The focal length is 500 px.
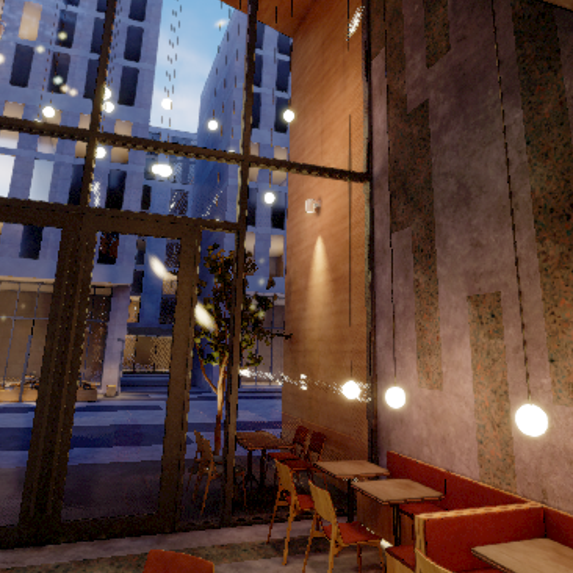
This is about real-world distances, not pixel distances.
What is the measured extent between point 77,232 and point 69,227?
105 millimetres

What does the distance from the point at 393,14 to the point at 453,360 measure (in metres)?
5.15

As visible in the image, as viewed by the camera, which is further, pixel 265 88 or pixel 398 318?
pixel 265 88

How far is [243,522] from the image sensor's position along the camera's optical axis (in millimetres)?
6378

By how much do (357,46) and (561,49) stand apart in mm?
4687

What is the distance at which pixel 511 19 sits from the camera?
15.7 feet

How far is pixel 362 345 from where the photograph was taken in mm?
7590

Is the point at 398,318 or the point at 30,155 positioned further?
the point at 30,155

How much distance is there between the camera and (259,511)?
6952 millimetres

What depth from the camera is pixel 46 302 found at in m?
35.0

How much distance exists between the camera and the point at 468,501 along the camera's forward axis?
517cm

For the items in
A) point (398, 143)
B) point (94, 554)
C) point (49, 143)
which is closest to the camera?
point (94, 554)

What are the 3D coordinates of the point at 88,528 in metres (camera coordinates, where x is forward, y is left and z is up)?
(5.86, 2.11, -2.53)

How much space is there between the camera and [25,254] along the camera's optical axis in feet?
97.8

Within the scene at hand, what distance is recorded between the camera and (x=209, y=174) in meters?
39.3

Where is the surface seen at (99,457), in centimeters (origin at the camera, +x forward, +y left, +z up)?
(1208, 420, -375)

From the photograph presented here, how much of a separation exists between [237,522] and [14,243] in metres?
26.0

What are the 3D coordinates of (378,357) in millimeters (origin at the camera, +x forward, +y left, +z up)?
(7138, -1281, -939)

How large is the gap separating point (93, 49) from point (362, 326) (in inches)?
1368

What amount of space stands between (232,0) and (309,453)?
999 cm

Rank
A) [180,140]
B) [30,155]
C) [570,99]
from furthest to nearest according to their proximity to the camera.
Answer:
1. [180,140]
2. [30,155]
3. [570,99]

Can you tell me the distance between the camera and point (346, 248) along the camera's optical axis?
27.1ft

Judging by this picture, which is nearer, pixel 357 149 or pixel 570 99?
pixel 570 99
